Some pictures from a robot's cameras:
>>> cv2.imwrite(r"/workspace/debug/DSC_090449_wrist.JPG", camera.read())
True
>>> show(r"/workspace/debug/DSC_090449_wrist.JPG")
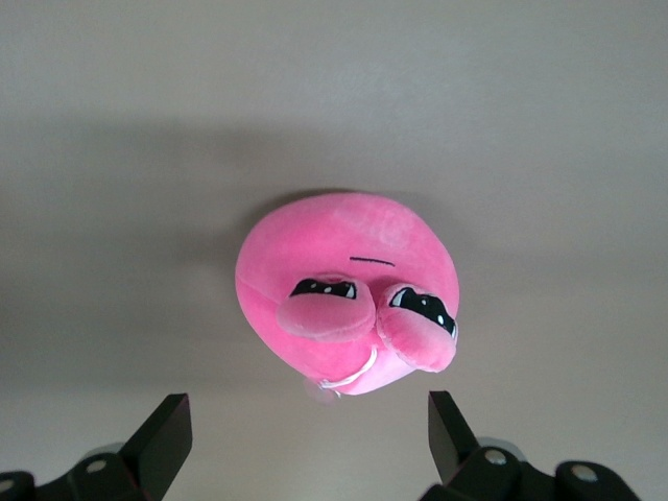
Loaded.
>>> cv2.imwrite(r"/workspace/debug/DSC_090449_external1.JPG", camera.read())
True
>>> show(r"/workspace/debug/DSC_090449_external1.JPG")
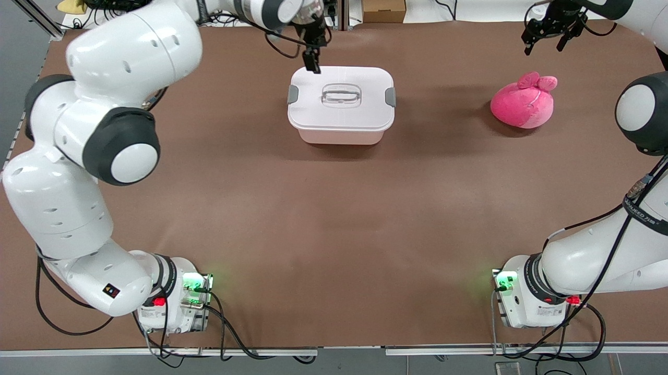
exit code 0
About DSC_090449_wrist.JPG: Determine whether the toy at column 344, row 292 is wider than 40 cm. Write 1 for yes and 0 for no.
0
